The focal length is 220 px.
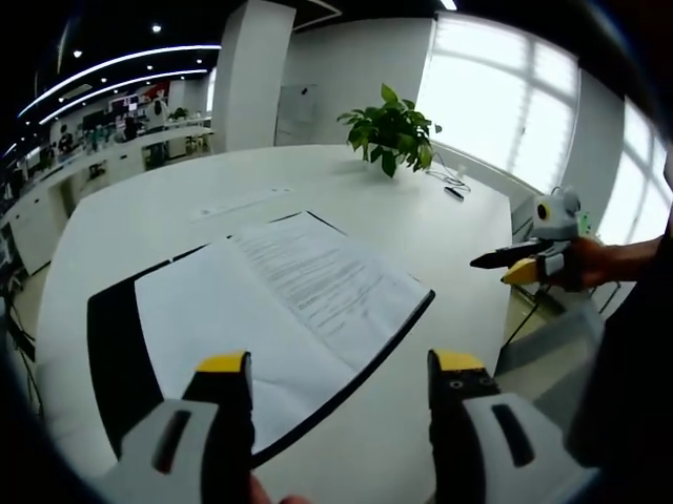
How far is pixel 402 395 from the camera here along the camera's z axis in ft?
0.644

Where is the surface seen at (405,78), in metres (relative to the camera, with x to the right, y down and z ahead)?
(0.748, -1.975, 1.857)

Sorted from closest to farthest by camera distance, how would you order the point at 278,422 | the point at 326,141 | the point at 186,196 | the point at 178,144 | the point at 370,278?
the point at 278,422 < the point at 370,278 < the point at 186,196 < the point at 326,141 < the point at 178,144

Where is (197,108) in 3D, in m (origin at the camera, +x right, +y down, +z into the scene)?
(-4.312, -4.362, 4.626)

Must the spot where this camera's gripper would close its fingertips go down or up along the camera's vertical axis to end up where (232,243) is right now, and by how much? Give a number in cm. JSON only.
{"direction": "up", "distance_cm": 7.4}

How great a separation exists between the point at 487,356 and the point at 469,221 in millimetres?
538

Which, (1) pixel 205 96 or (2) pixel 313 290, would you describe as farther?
(1) pixel 205 96

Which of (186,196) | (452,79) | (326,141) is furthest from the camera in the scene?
(326,141)

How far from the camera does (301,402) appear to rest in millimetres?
170

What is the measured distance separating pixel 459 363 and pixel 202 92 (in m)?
7.734

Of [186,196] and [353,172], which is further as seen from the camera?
[353,172]

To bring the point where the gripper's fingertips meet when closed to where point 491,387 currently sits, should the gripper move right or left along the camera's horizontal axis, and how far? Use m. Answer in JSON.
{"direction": "right", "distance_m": 0.056}

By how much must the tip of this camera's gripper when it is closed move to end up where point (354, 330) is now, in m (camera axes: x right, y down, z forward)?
(0.015, 0.033, 0.132)

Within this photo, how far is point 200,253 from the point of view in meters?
0.310

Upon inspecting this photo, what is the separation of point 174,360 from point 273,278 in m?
0.174

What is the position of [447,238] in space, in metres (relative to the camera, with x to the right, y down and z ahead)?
(0.271, -0.034, 0.510)

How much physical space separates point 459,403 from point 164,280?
359mm

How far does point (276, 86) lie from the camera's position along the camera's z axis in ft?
7.295

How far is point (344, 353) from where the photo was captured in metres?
0.221

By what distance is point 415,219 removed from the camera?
56.0cm

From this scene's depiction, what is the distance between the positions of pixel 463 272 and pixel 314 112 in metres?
3.190

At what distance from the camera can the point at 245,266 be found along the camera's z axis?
0.304 m

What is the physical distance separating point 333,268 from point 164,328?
0.256 meters

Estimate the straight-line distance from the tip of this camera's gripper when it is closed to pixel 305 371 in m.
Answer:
0.109

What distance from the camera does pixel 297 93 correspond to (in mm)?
2696

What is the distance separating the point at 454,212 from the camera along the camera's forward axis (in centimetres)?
68.6

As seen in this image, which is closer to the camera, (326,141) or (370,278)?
(370,278)
